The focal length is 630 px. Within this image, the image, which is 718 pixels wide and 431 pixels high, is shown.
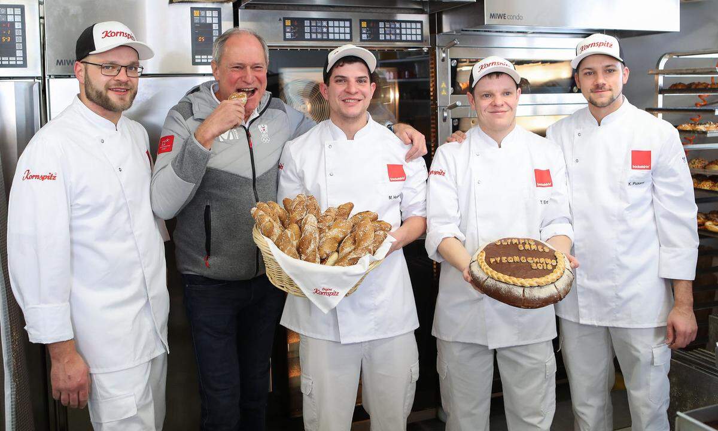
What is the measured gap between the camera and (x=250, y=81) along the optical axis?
238 cm

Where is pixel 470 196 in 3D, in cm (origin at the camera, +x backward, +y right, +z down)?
(-246, 43, -8)

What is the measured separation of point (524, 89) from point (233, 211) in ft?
5.89

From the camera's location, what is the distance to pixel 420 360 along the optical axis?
10.9 ft

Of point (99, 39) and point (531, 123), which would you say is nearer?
point (99, 39)

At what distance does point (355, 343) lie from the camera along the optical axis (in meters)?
2.37

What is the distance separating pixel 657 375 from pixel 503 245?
0.87 metres

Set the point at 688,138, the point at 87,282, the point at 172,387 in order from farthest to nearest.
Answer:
the point at 688,138 → the point at 172,387 → the point at 87,282

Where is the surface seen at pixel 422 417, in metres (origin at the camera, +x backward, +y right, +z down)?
(-3.42, 0.34, 1.09)

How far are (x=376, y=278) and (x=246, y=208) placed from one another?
55 cm

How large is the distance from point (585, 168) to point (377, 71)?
1097 millimetres

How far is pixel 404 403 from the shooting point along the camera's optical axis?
95.3 inches

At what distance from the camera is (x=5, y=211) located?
250 cm

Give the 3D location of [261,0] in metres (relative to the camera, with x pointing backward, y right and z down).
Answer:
(-2.74, -0.42, -0.93)

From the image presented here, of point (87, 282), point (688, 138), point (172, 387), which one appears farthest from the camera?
point (688, 138)

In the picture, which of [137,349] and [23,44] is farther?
[23,44]

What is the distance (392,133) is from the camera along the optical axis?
2.53m

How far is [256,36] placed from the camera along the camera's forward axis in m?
2.45

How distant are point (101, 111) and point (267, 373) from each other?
1.25m

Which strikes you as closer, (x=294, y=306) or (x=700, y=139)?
(x=294, y=306)

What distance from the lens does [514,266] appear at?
6.97ft

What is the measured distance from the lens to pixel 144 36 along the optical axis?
2707mm

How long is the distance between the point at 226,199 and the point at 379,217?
576mm
